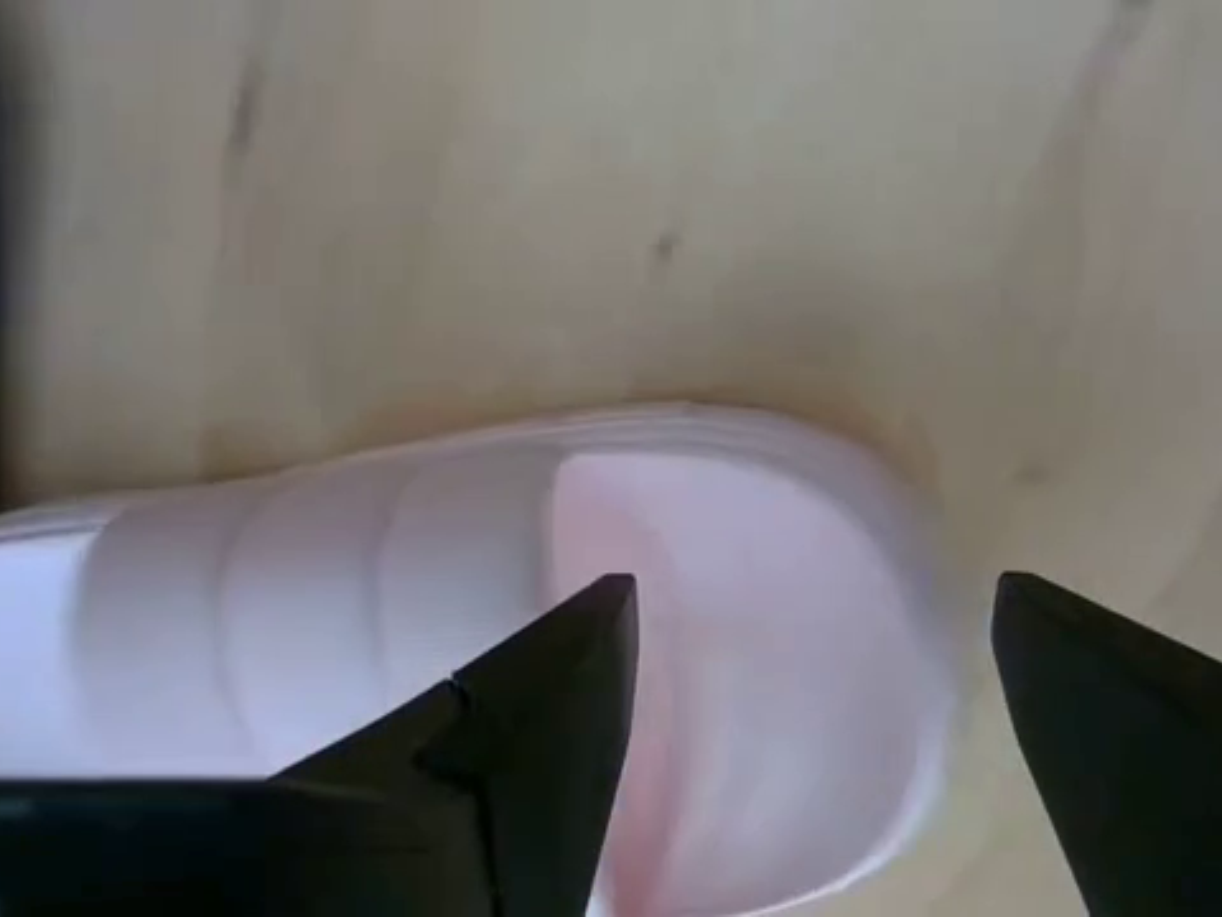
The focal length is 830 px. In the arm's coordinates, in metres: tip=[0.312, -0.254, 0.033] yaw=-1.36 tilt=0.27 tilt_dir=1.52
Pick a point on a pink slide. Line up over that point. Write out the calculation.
Pink slide: pixel (171, 632)
Going straight down, the gripper lands at: (827, 536)
Offset right in the picture ≈ -0.115 m
Offset up in the picture ≈ -0.020 m
Picture right, in the arm's axes = (cos(yaw), sin(yaw)) = (cos(-1.36), sin(-1.36)) = (0.209, -0.978)
Picture up, in the arm's axes = (-sin(yaw), cos(yaw)) = (0.978, 0.209)
Move = offset right × picture right + offset up × picture up = -0.115 × (0.209, -0.978) + (-0.020) × (0.978, 0.209) = (-0.044, 0.108) m
New position = tip + move = (0.312, -0.254) + (-0.044, 0.108) = (0.268, -0.146) m
Length of the move = √((-0.044)² + 0.108²) = 0.117 m
Lined up to begin with (within 0.02 m)? 0.117 ≥ 0.02, so no
